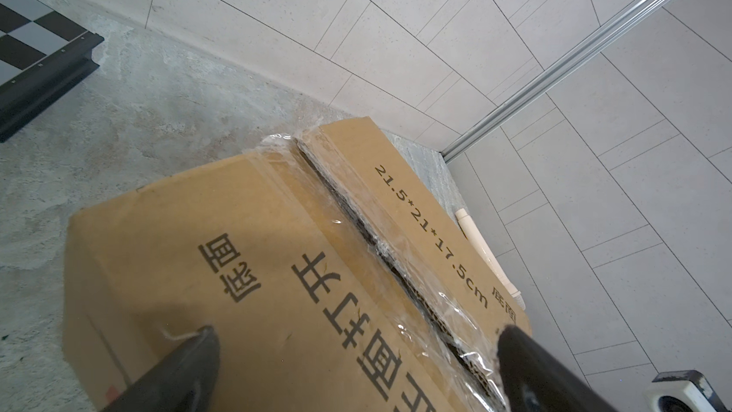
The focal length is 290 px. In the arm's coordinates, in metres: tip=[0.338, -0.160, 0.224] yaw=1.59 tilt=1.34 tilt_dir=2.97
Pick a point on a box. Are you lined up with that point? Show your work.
Box: at (234, 247)
Where the gripper would land if it went straight down: (302, 367)
Gap right in the picture ≈ -0.037 m
Gap up in the picture ≈ 0.036 m
Picture right, in the arm's axes = (cos(yaw), sin(yaw)) = (cos(1.59), sin(1.59)) = (-0.019, 1.000)
Picture up, in the arm's axes = (-sin(yaw), cos(yaw)) = (-1.000, -0.019)
Move = gap right × picture right + gap up × picture up = -0.037 × (-0.019, 1.000) + 0.036 × (-1.000, -0.019) = (-0.035, -0.038) m
Target = tip + move = (0.338, -0.160) + (-0.035, -0.038) = (0.303, -0.198) m
Length of the move = √((-0.035)² + (-0.038)²) = 0.052 m
Lined up (within 0.02 m)? 0.052 ≥ 0.02, so no
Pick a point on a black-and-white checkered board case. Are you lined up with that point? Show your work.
Black-and-white checkered board case: at (23, 50)
Where the gripper would land if it went straight down: (302, 367)
Gap right in the picture ≈ -0.222 m
Gap up in the picture ≈ 0.218 m
Picture right, in the arm's axes = (cos(yaw), sin(yaw)) = (cos(1.59), sin(1.59)) = (-0.019, 1.000)
Picture up, in the arm's axes = (-sin(yaw), cos(yaw)) = (-1.000, -0.019)
Move = gap right × picture right + gap up × picture up = -0.222 × (-0.019, 1.000) + 0.218 × (-1.000, -0.019) = (-0.214, -0.226) m
Target = tip + move = (0.338, -0.160) + (-0.214, -0.226) = (0.124, -0.386) m
Length of the move = √((-0.214)² + (-0.226)²) = 0.311 m
Lined up (within 0.02 m)? 0.311 ≥ 0.02, so no
